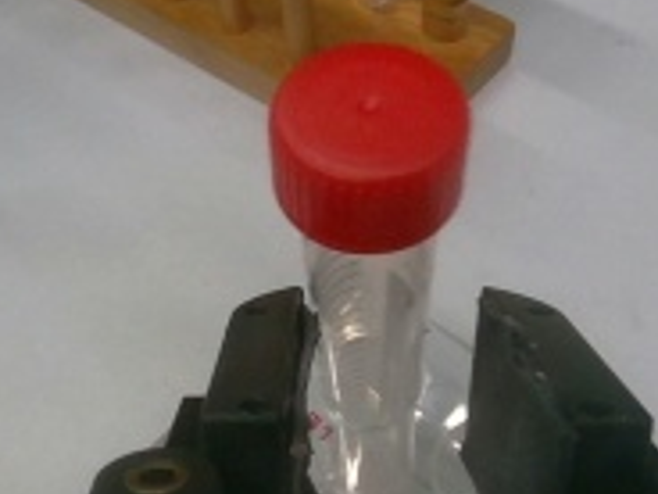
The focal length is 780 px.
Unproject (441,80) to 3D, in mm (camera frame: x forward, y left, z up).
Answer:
(81, -11, 17)

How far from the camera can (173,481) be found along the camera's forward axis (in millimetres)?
67

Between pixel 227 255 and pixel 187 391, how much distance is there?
0.04 m

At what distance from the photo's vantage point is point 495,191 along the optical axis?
238 mm

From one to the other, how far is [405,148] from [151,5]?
0.22 m

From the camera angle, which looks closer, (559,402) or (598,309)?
(559,402)

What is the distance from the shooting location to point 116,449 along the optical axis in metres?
0.19

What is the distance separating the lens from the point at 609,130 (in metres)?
0.25

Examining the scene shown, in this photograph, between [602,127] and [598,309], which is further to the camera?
[602,127]

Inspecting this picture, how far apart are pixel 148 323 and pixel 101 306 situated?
0.01 metres

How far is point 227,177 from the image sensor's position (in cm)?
24.7

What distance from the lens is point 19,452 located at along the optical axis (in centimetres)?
19.3

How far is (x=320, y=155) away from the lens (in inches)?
2.99

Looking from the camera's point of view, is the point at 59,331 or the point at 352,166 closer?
the point at 352,166

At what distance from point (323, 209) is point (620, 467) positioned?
3.7 cm

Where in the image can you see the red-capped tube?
(370, 245)

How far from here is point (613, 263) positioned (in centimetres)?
22.1

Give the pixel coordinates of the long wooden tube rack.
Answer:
(273, 12)

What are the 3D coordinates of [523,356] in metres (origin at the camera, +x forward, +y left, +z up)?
(0.084, -0.021, -0.012)
